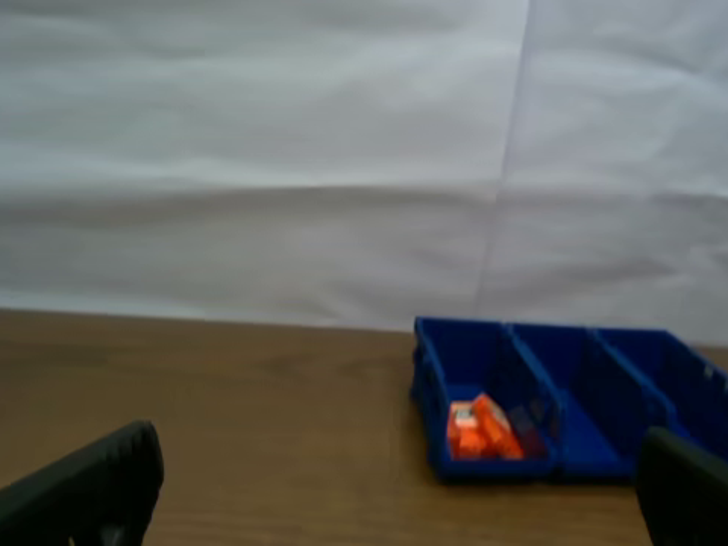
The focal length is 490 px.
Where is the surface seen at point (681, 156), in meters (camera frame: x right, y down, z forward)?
(0.398, -0.145, 0.593)

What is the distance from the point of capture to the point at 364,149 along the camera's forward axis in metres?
0.573

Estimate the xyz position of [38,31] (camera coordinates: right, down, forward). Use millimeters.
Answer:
(-345, -257, 536)

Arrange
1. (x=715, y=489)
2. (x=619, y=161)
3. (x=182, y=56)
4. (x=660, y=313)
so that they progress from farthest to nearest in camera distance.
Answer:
(x=660, y=313) → (x=619, y=161) → (x=182, y=56) → (x=715, y=489)

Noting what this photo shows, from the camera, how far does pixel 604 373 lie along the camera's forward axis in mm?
488

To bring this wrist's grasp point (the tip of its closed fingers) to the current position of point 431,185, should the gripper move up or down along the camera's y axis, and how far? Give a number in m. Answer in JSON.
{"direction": "up", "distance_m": 0.140}

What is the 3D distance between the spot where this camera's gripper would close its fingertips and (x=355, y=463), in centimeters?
35.0

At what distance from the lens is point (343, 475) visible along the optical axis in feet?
1.335

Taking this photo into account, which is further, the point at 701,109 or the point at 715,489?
the point at 701,109

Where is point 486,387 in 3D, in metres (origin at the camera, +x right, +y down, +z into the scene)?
(0.134, 0.125, 0.531)

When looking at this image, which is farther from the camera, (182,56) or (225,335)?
(225,335)

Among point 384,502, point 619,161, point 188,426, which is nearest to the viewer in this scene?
point 384,502

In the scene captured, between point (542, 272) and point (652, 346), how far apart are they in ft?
0.520

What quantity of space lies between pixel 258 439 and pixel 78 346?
0.258 m

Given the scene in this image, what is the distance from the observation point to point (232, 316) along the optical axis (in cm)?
63.7

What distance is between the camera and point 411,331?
0.652 meters

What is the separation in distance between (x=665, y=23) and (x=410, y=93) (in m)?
0.305

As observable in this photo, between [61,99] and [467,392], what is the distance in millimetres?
550

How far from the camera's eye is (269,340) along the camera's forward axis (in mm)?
605

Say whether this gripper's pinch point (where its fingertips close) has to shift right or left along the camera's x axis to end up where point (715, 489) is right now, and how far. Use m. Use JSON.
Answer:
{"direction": "right", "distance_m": 0.046}

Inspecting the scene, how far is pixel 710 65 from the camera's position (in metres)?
0.561

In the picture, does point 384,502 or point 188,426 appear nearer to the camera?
point 384,502

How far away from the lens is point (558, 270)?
0.634 meters

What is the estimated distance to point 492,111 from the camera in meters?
0.563

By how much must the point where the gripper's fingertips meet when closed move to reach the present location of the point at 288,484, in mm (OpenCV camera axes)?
(-64, 133, 297)

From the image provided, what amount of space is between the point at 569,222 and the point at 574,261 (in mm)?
55

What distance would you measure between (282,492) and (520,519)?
0.188 metres
